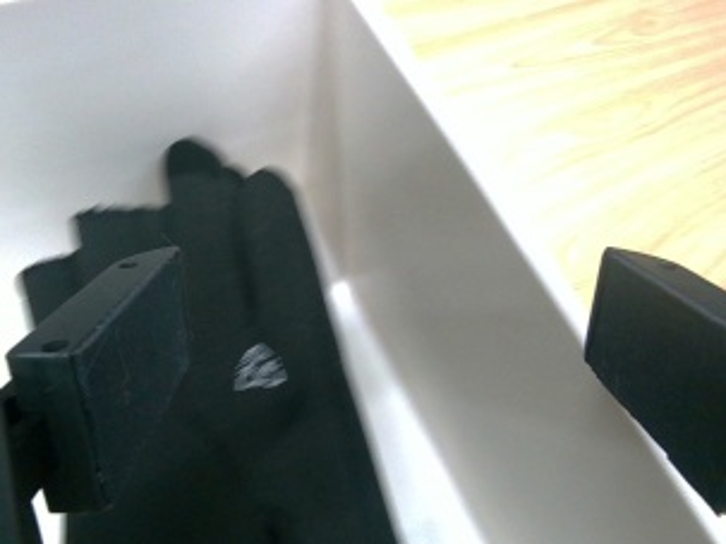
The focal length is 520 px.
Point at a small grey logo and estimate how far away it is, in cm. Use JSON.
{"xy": [259, 372], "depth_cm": 20.4}
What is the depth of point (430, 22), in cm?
37.0
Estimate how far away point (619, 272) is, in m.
0.09
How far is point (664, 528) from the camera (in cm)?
10.9
